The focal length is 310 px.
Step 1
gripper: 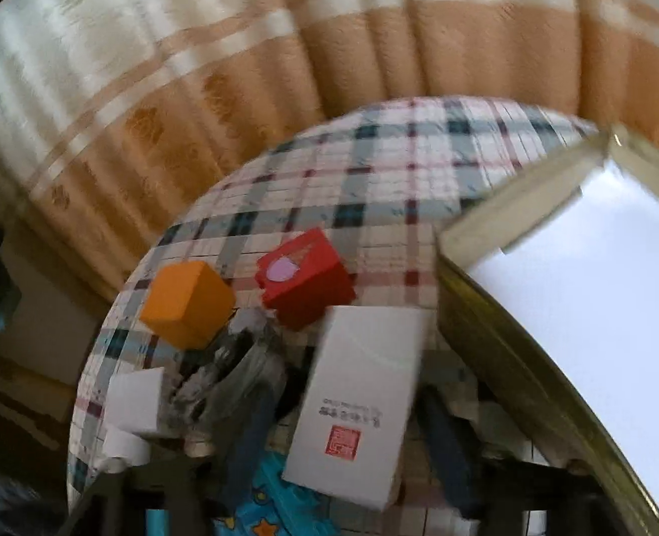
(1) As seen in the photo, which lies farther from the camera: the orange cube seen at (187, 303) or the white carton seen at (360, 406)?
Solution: orange cube
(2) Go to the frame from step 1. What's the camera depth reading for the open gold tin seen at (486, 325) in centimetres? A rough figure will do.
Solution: 9
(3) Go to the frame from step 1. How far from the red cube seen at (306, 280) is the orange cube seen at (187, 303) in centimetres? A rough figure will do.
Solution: 7
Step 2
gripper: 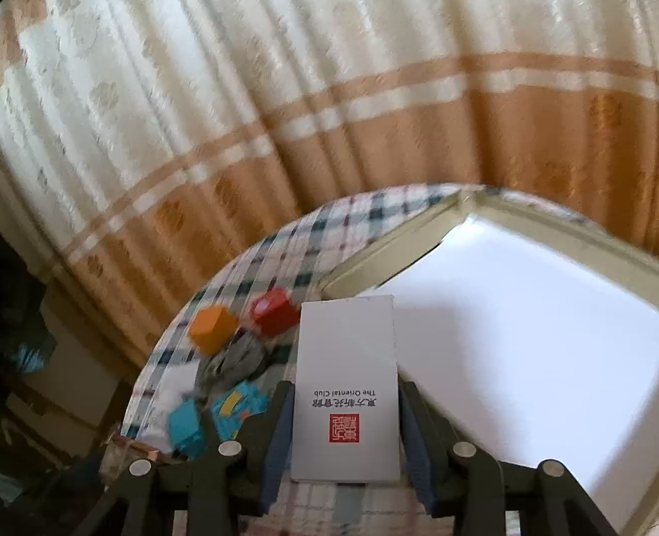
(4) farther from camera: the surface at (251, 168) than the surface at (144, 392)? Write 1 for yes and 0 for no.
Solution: 1
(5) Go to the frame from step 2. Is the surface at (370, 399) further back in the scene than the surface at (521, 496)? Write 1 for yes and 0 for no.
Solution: 1
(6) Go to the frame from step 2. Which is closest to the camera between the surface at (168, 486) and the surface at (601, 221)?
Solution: surface at (168, 486)
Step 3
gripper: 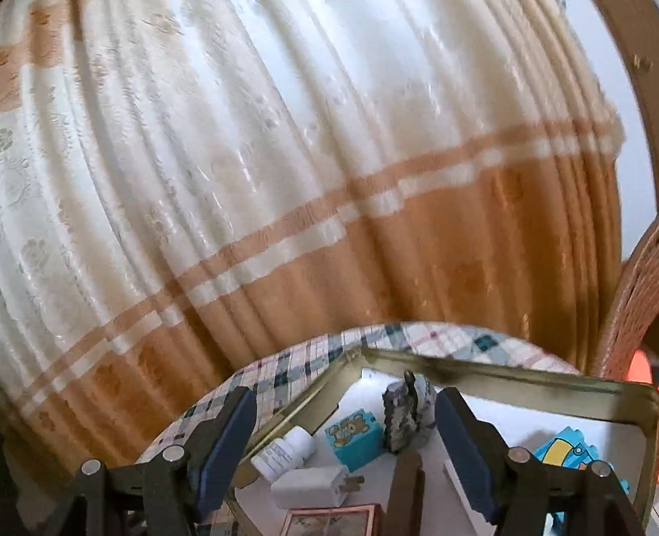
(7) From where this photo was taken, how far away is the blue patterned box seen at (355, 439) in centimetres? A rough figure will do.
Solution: 21
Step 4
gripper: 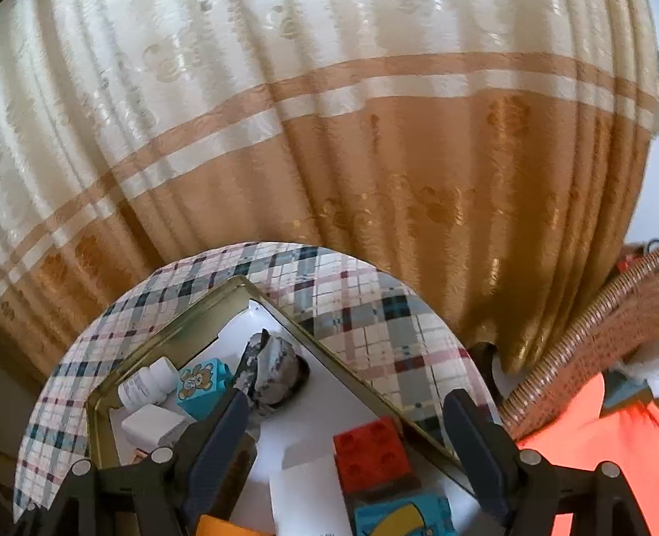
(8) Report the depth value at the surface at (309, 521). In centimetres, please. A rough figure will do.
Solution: 11
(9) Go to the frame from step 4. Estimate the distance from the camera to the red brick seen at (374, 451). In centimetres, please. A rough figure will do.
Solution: 12
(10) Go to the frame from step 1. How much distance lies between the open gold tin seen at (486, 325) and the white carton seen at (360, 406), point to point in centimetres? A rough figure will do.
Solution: 5
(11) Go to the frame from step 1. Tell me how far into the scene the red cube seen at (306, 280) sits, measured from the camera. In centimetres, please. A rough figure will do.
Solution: 14
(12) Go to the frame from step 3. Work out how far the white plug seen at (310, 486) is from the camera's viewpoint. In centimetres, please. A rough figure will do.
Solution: 18
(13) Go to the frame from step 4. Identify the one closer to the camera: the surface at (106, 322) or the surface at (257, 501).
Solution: surface at (257, 501)
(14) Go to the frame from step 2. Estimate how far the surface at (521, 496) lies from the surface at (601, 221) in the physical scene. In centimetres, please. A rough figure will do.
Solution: 75
